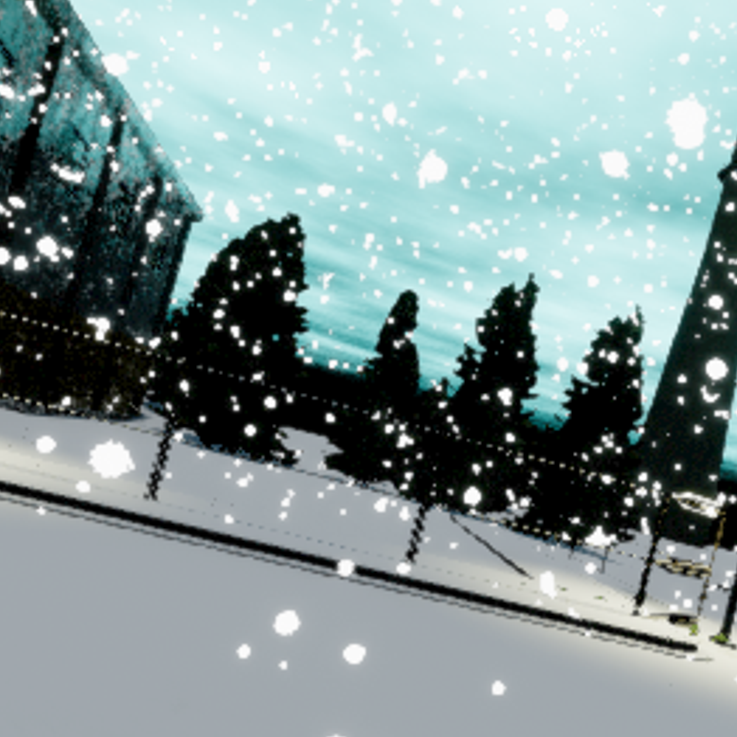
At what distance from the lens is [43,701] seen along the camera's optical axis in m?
7.35

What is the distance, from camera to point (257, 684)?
8980 millimetres

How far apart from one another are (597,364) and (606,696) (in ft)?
117

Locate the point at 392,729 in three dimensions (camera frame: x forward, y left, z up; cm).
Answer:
(839, -26, -349)

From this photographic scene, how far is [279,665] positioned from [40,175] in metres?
37.8

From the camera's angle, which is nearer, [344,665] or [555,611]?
[344,665]

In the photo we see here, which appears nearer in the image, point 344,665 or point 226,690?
point 226,690

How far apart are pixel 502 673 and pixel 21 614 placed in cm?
593

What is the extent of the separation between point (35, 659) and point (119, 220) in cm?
5020

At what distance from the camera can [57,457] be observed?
84.9ft

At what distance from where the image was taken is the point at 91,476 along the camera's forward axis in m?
21.7

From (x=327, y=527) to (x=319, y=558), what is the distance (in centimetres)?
728

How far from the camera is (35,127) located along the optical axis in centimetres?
4060

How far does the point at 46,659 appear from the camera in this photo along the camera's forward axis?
27.7 ft

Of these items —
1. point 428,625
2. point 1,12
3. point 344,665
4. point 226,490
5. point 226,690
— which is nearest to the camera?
point 226,690

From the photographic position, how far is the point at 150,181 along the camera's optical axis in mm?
60000

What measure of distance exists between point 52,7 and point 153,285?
99.5 feet

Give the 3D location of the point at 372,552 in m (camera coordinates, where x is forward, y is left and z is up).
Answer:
(20.05, -0.21, -4.19)

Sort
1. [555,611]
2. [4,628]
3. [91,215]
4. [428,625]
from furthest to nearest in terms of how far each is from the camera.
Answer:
[91,215] > [555,611] > [428,625] > [4,628]

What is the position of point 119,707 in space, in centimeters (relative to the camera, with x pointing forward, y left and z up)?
(755, 195, -280)

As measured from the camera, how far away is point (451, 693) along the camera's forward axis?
1023cm

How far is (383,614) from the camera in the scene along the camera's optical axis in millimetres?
14337
